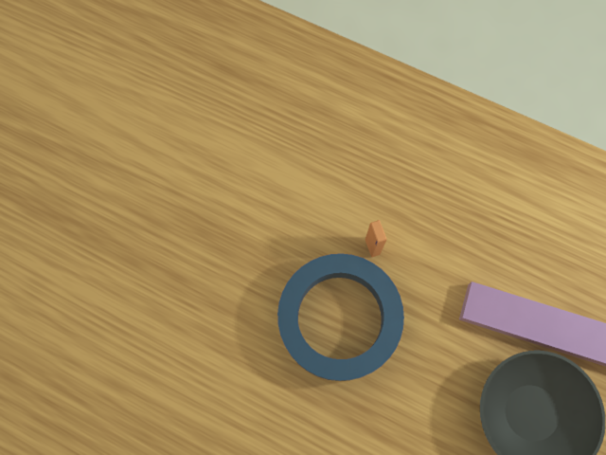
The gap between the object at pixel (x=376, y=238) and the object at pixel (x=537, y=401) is 13.9 centimetres.
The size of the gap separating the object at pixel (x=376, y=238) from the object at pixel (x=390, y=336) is 0.9 centimetres.
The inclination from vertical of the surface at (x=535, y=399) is 90 deg.
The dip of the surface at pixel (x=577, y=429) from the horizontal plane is 36 deg.
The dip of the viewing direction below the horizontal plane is 74 deg.
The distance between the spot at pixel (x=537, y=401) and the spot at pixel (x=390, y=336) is 14.1 centimetres.
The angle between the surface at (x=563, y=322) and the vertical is 90 deg.
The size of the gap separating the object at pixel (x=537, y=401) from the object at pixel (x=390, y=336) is 7.8 centimetres.
